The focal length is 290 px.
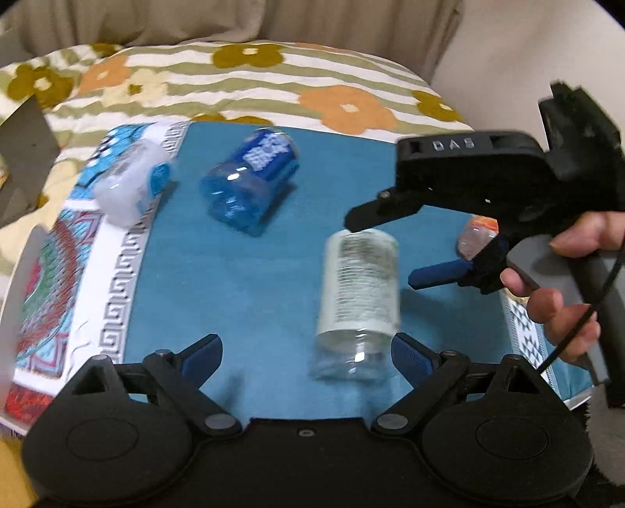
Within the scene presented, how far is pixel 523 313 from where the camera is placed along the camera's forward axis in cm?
28.7

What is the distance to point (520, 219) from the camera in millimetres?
147

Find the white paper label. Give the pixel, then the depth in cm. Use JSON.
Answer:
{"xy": [358, 287], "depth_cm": 19.9}

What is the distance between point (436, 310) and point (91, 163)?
17.55 inches

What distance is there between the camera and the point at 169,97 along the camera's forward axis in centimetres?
68.3

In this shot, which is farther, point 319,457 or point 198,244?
point 198,244

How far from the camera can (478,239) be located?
27.3 centimetres

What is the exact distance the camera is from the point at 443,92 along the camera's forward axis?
1099 millimetres

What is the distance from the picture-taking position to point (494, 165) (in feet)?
0.39

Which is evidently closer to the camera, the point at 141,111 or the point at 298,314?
the point at 298,314

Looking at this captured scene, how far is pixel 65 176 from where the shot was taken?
1.587 ft

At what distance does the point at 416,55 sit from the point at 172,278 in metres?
1.56

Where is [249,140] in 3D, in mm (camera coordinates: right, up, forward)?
(-54, 124, 252)

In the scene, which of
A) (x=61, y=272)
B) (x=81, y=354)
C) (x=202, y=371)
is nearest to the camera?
(x=202, y=371)

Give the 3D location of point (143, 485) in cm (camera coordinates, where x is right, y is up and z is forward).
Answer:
(-3.0, -3.9, 3.6)

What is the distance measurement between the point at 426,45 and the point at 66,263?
1617 mm

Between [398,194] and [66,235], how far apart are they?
0.32m

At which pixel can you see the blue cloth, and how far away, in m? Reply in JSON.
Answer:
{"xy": [250, 281], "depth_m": 0.252}

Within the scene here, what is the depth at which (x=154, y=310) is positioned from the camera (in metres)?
0.22
